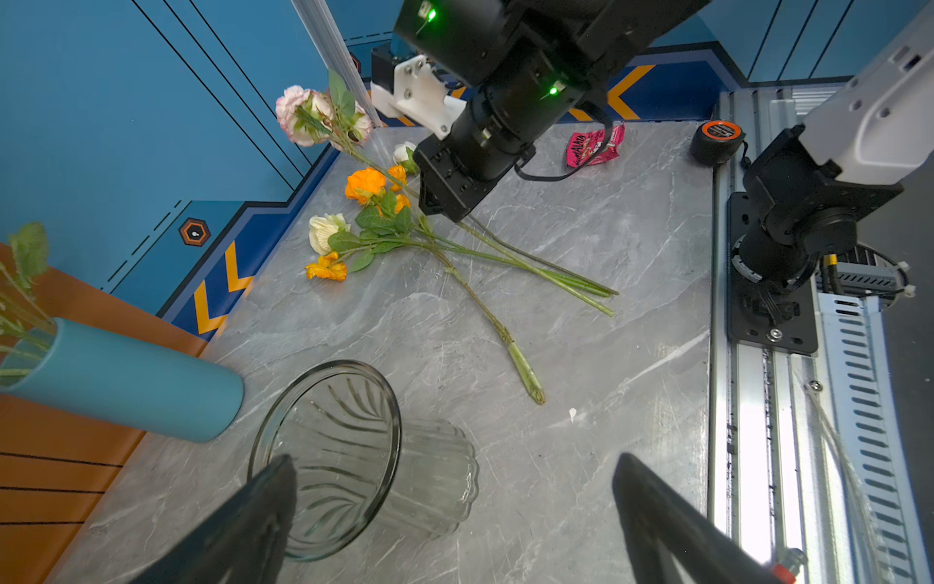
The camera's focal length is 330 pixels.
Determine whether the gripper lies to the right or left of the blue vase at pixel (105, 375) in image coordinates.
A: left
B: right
B
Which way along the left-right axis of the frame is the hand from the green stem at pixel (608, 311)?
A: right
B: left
B
